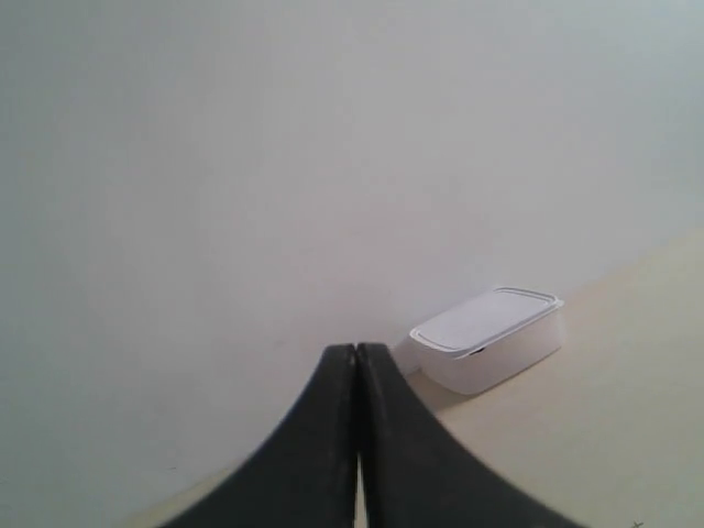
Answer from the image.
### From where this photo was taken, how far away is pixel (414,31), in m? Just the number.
0.721

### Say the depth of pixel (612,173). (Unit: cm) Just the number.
87.7

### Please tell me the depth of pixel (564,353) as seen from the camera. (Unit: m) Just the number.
0.692

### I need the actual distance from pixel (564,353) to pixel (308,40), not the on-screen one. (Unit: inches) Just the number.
20.0

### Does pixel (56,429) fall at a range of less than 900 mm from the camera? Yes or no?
Yes

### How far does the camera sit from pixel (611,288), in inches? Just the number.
32.8

